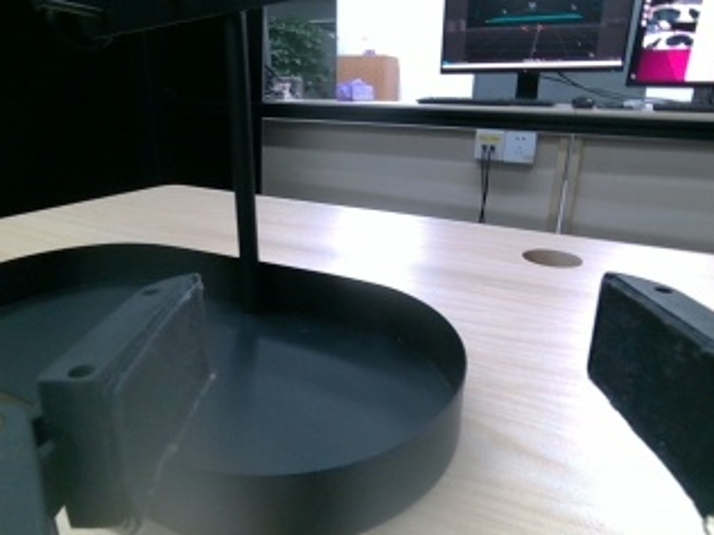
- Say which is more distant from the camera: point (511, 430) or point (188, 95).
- Point (188, 95).
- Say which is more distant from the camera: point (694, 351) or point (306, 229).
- Point (306, 229).
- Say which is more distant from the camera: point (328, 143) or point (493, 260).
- Point (328, 143).
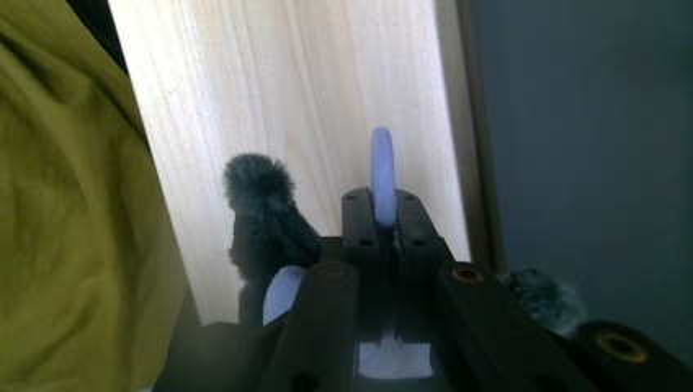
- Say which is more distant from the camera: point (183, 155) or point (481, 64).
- Point (183, 155).
